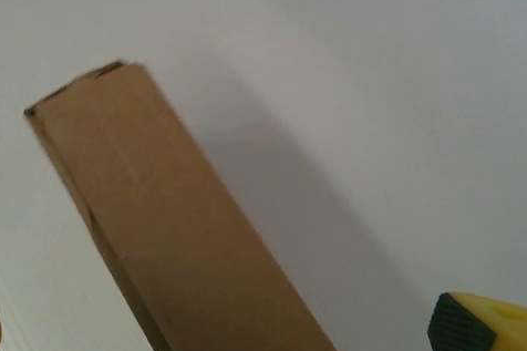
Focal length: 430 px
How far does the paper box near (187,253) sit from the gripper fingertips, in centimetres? 3.5 cm
